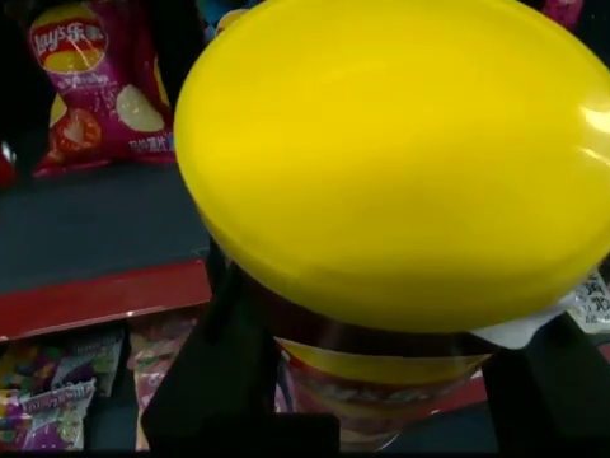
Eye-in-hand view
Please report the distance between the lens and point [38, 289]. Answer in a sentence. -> Seen from the camera, point [38, 289] lies at a depth of 36.3 cm.
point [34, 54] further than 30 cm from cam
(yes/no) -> yes
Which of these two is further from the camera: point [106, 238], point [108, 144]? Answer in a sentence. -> Between point [106, 238] and point [108, 144], the object deeper in the scene is point [108, 144].
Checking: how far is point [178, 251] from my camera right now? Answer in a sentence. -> Relative to the camera, point [178, 251] sits at a depth of 37.5 cm.
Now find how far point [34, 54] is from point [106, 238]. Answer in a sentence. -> Measured point to point, point [106, 238] and point [34, 54] are 22.9 cm apart.
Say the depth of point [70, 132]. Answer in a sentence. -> From where the picture was taken, point [70, 132] is about 45.9 cm away.
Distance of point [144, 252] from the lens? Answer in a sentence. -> The picture puts point [144, 252] at a depth of 37.7 cm.
